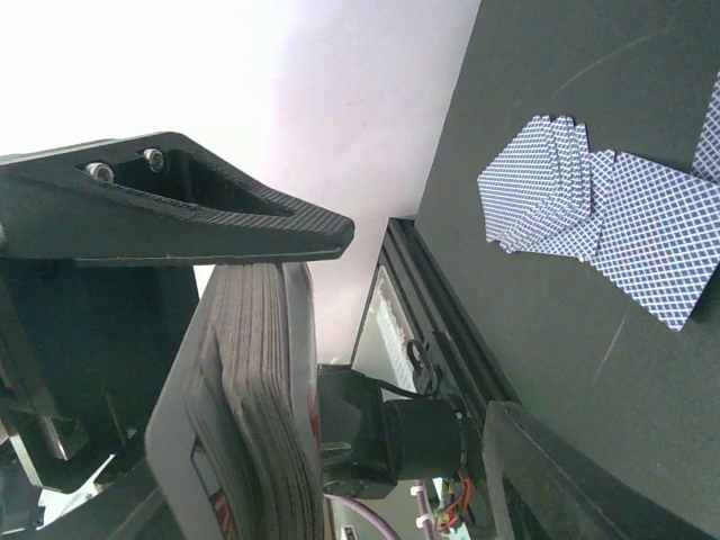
1. Estimate depth: point (378,375). (Unit: cm) Number only.
59.6
2. Which of these is closer to the viewer: point (710,213) or point (78,108)?
point (710,213)
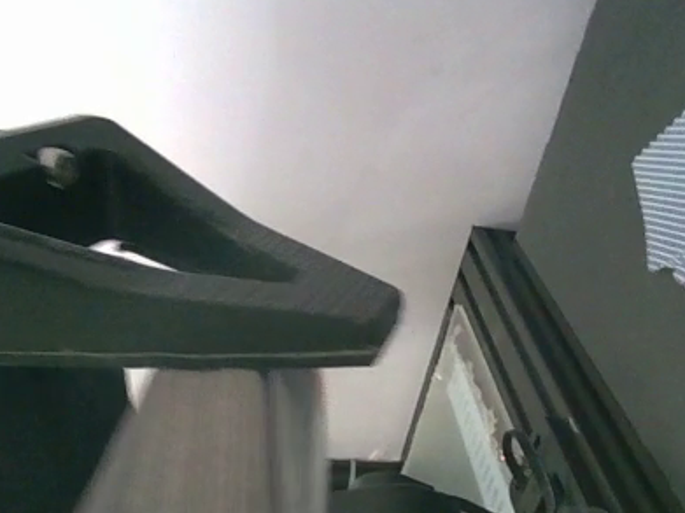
3. Estimate depth: point (130,335). (Unit: cm) Number only.
8.6
4. Which of these is closer to the viewer: point (337,55) or point (419,226)?
point (337,55)
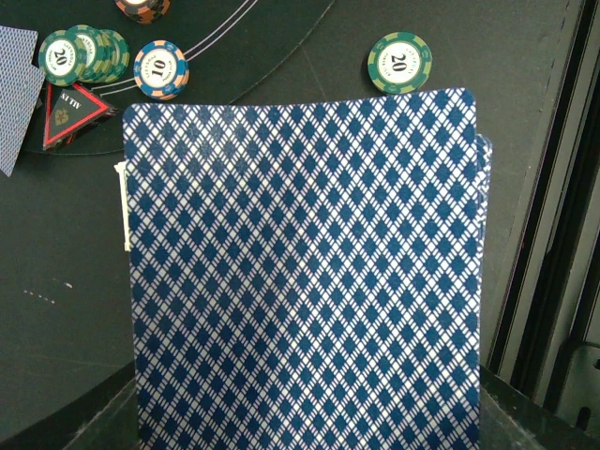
5. Estimate depth: point (460,204). (Unit: cm) Number only.
6.4
6. Which of these is closer to the viewer: point (183,203) or point (561,149)?
point (183,203)
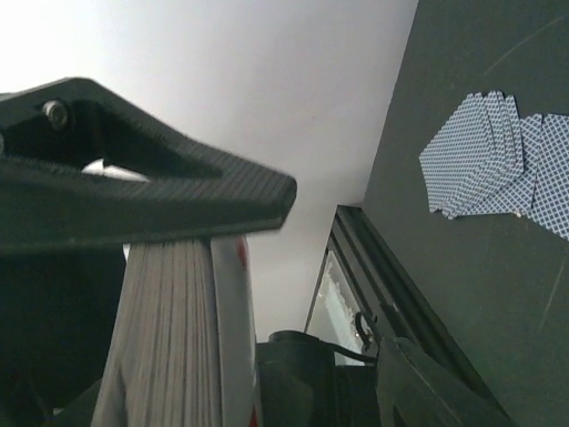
7. Estimate depth: point (504,1). (Unit: cm) Number only.
31.8
8. Which of these is closer to the viewer: point (13,206) or point (266,64)?
point (13,206)
